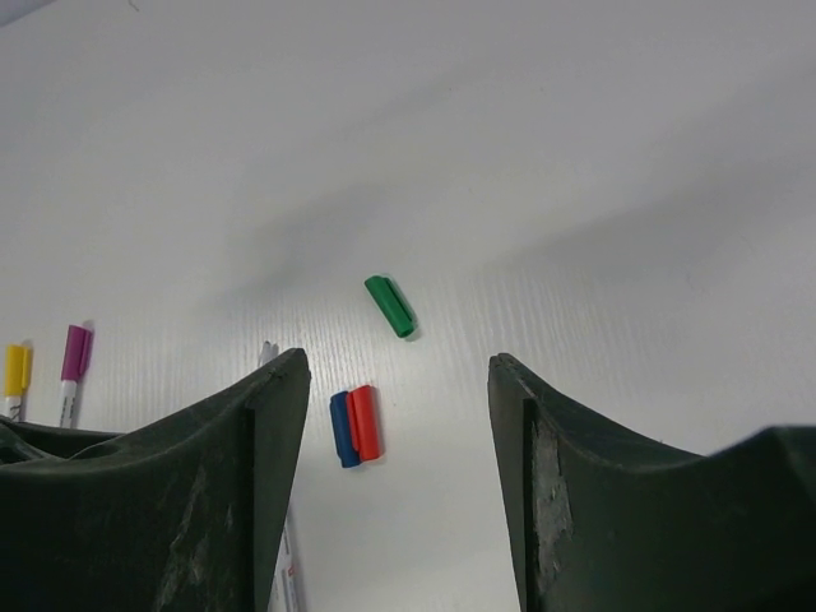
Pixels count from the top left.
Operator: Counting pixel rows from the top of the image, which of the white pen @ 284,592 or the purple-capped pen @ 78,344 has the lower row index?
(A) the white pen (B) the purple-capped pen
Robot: (B)
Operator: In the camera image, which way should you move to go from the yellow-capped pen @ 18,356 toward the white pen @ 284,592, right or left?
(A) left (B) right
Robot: (B)
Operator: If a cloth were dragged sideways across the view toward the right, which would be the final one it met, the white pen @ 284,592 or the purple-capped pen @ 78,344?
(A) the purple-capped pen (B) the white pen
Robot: (B)
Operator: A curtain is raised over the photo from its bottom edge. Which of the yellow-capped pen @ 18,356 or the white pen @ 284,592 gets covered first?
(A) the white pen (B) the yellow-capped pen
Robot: (A)
